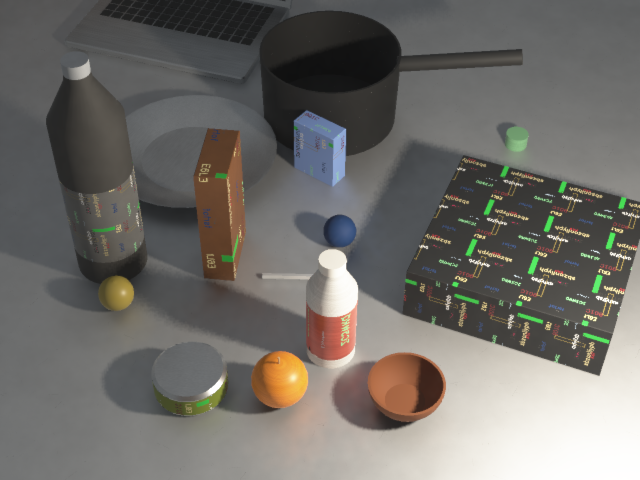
Q1. Is the surface at 169,29 less than 0.7 meters from the camera? Reply YES or NO.
A1. NO.

Q2. Depth of the bottle at pixel 331,312 from the viewer? Use a full sentence.
A2. From where the picture was taken, the bottle at pixel 331,312 is about 1.16 meters away.

Q3. What's the distance from my viewpoint to the box at pixel 526,263? Use a full sentence.
A3. From where the picture was taken, the box at pixel 526,263 is about 1.24 meters away.

Q4. Which is farther from the spot the photo was taken from, the plate at pixel 180,141 or the bowl at pixel 406,386? Use a full sentence.
A4. Comparing the bowl at pixel 406,386 and the plate at pixel 180,141, the more distant object is the plate.

